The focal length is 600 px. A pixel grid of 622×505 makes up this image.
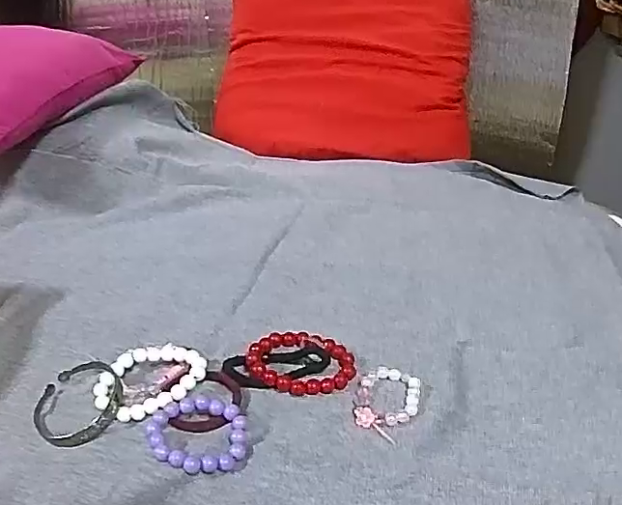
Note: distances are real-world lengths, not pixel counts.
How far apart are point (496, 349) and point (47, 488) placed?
311mm

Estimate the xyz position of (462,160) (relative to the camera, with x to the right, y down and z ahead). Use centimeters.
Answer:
(21.3, -13.6, 82.8)

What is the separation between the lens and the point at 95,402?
1.141 ft

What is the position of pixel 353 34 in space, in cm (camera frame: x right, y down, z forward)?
(6.7, -36.2, 93.2)

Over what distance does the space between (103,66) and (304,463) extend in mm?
703

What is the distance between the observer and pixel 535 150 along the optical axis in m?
1.062

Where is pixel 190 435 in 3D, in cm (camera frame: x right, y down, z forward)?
(-6.9, 10.3, 32.2)

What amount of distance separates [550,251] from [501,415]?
0.264 meters

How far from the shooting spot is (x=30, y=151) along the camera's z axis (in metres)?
0.692

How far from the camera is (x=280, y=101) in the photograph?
910mm

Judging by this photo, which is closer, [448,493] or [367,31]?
[448,493]

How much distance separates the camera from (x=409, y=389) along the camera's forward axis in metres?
0.363

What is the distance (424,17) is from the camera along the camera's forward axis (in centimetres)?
92.6

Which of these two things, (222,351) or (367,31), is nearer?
(222,351)

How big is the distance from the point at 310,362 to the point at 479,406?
4.38 inches

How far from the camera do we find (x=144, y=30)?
109.3cm

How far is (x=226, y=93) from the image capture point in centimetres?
94.2

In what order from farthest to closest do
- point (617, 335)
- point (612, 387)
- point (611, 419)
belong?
point (617, 335)
point (612, 387)
point (611, 419)

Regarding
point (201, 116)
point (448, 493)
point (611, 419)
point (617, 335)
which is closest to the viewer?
point (448, 493)

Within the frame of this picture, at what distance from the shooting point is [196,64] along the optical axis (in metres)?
1.117

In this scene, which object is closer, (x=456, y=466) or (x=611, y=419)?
(x=456, y=466)

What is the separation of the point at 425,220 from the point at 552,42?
58.3 centimetres

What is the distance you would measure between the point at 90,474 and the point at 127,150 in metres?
0.498
